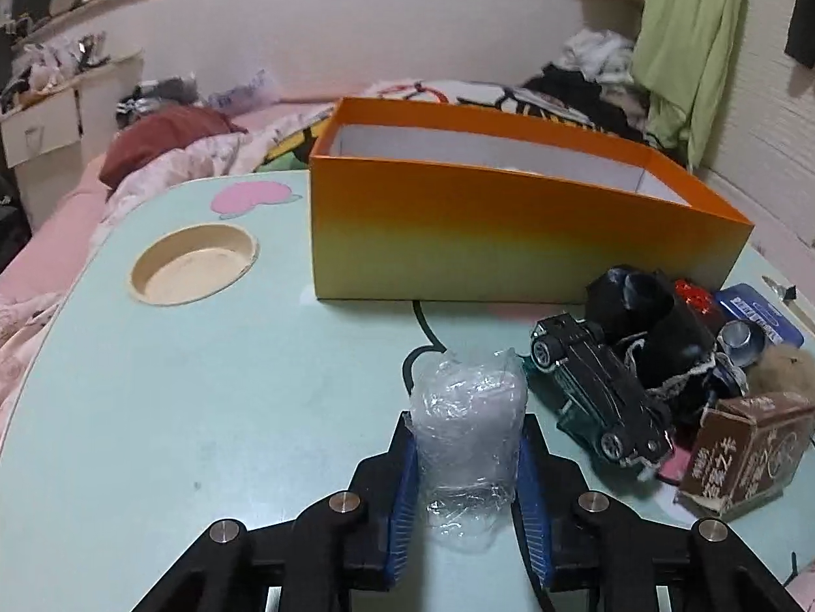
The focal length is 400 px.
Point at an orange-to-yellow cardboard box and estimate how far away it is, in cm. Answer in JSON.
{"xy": [428, 200], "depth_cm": 14.1}
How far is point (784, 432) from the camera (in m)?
0.108
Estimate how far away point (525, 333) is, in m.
0.180
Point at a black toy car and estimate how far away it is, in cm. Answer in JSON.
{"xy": [613, 418], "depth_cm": 12.2}
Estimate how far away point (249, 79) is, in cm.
103.1
